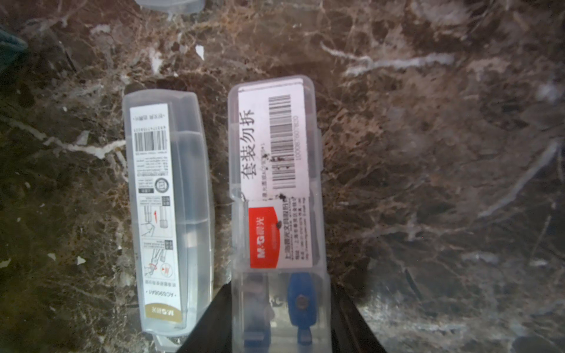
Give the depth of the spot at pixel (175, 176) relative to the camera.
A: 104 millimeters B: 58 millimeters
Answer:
A: 104 millimeters
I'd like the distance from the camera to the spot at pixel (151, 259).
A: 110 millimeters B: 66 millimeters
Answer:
A: 110 millimeters
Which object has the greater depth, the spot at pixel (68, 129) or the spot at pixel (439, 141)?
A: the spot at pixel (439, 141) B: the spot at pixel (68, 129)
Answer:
B: the spot at pixel (68, 129)
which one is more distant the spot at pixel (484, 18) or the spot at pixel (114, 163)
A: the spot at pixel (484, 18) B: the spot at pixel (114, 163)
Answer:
B: the spot at pixel (114, 163)
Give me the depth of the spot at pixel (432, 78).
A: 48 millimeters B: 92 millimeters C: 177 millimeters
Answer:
B: 92 millimeters
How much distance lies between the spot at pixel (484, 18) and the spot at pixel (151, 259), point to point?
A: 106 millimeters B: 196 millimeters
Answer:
B: 196 millimeters
